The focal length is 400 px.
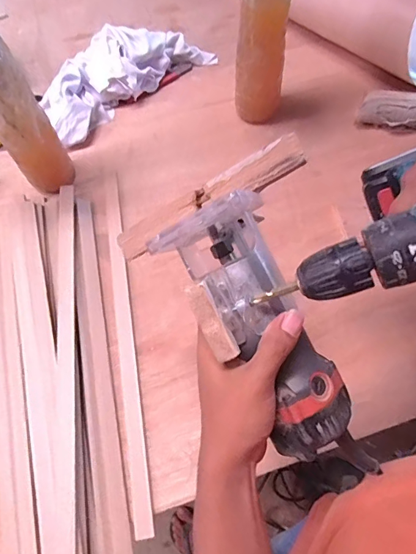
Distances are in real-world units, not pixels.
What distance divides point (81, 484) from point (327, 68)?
856 mm

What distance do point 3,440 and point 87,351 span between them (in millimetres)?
157

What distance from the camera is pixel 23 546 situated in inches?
19.07

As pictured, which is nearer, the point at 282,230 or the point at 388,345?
the point at 388,345

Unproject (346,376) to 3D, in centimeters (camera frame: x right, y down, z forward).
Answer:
(19.4, 13.9, 55.9)

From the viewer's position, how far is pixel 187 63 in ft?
2.780

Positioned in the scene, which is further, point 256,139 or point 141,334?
point 256,139

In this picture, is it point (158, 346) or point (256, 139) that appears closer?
point (158, 346)

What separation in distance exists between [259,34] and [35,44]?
0.603m

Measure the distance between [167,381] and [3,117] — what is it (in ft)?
1.457

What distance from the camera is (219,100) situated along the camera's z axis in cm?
80.3

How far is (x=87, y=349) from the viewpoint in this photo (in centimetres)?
58.8

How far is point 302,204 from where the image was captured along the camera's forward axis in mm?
684

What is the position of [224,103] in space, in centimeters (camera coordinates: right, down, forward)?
(3.4, -34.7, 79.8)

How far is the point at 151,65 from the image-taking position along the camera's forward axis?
81.4 cm

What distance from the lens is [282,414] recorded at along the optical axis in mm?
313

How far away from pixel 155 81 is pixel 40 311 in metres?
0.520

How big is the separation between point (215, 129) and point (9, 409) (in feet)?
1.954

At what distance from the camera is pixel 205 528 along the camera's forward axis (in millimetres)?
280

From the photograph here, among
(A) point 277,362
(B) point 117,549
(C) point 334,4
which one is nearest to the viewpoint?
(A) point 277,362

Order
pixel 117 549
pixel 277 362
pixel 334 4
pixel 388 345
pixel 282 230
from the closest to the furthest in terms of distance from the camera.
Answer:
pixel 277 362
pixel 117 549
pixel 388 345
pixel 282 230
pixel 334 4

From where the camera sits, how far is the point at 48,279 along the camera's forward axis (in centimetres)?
63.5

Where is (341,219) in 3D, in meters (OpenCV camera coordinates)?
(0.218, -0.094, 0.654)
